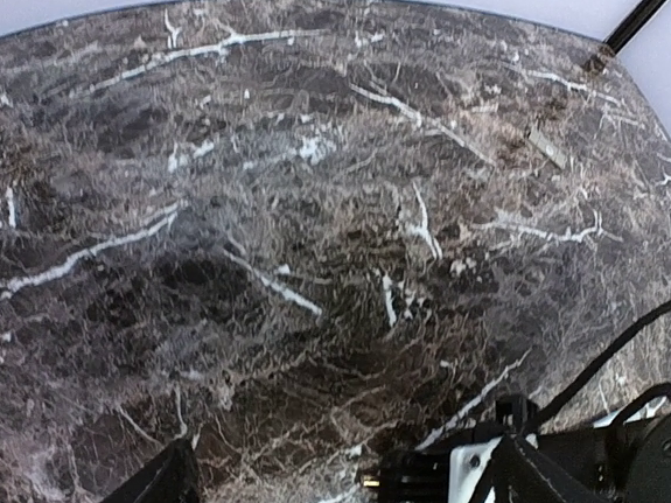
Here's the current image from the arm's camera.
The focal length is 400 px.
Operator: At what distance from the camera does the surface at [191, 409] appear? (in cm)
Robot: Close to 24.0 centimetres.
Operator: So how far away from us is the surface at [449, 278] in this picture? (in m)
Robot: Approximately 0.320 metres.
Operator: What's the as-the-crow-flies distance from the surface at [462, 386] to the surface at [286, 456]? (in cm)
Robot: roughly 14.2 centimetres
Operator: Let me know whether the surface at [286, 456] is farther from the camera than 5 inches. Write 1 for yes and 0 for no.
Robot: 1
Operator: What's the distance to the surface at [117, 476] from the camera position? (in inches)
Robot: The camera is 8.2 inches from the surface at [117, 476].
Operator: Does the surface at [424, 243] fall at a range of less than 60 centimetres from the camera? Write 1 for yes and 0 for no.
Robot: 1
